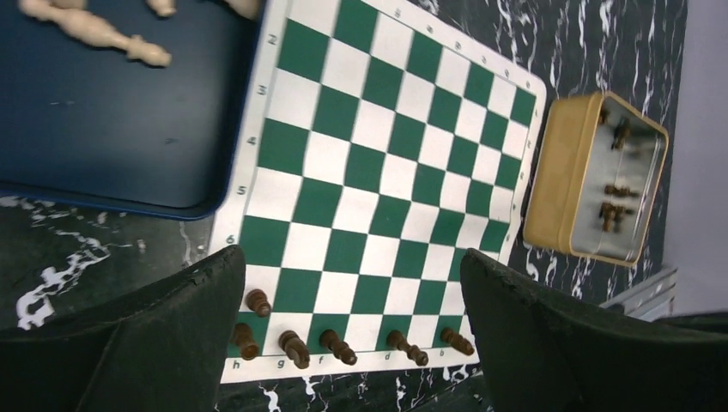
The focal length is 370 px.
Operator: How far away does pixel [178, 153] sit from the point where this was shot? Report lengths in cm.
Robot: around 24.3 centimetres
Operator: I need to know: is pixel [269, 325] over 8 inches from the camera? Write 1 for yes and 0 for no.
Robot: 1
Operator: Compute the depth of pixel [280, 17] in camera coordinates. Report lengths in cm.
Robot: around 26.5 centimetres
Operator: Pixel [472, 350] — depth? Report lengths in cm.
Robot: around 37.6 centimetres
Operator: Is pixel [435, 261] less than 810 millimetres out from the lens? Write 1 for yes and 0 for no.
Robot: 1
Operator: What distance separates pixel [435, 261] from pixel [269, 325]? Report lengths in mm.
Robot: around 175 millimetres
